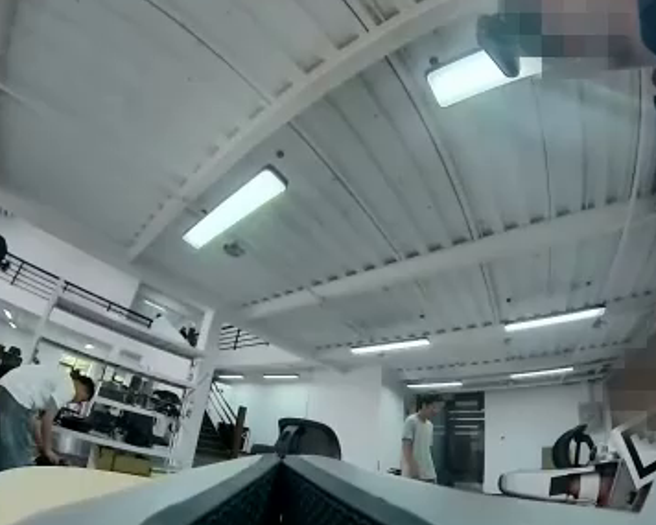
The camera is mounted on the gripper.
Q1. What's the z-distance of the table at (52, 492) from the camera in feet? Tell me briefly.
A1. Estimated at 1.2 feet.

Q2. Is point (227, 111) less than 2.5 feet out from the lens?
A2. No

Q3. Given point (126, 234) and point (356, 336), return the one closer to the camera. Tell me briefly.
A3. Point (126, 234).

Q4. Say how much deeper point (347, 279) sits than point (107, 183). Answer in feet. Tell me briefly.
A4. About 3.5 feet further away.

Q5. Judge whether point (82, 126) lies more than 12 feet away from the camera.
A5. No

